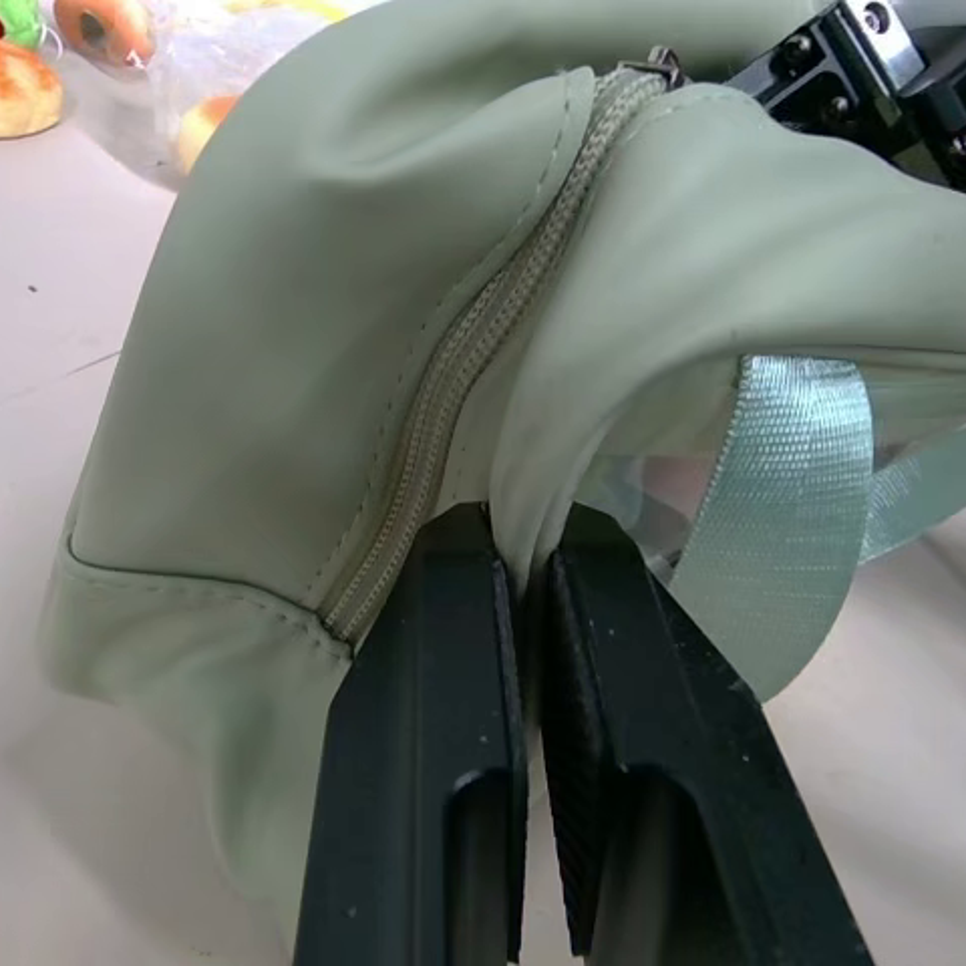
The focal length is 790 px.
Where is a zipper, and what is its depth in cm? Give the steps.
Location: (479, 333)
Edges: (326, 622), (644, 64)
Span in the image = √((644 − 326)² + (622 − 64)²) = 642 px
Actual span ≈ 8.7 cm
Depth = focal length × actual span / span in the image = 790 × 8.7 / 642 = 10.7 cm
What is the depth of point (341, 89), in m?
0.10
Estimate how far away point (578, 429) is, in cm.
8.0
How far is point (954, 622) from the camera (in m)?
0.28
